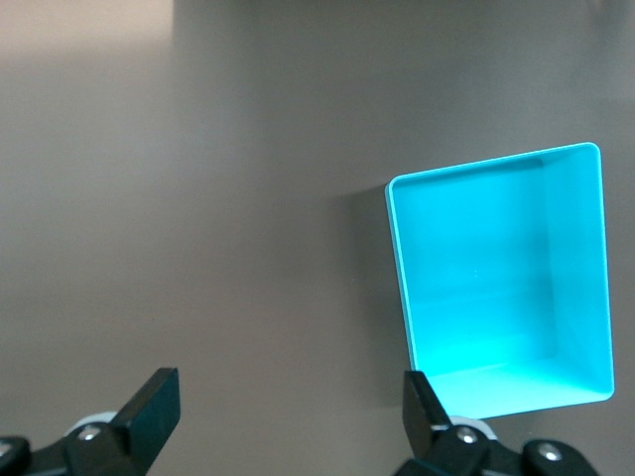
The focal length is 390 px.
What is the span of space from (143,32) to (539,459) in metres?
0.61

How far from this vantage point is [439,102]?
0.52 m

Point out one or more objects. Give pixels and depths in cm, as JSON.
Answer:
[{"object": "box", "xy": [501, 288], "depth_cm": 56.5}]

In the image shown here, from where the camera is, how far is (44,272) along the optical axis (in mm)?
573

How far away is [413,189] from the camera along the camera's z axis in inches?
21.41

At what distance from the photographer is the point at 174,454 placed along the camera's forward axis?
619 mm

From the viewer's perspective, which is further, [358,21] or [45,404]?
[45,404]

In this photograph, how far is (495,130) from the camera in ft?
1.73

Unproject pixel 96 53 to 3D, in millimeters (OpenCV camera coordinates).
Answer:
(-306, -255, 520)

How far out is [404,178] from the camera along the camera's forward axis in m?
0.49

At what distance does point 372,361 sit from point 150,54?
0.54m

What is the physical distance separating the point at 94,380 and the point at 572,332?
2.362ft

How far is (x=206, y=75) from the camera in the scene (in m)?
0.52

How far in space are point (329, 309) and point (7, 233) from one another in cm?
49.2

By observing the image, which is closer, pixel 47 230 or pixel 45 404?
pixel 47 230

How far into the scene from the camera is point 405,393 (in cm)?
14.4

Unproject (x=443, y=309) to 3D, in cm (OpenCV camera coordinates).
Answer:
(18.3, 10.5, 57.2)
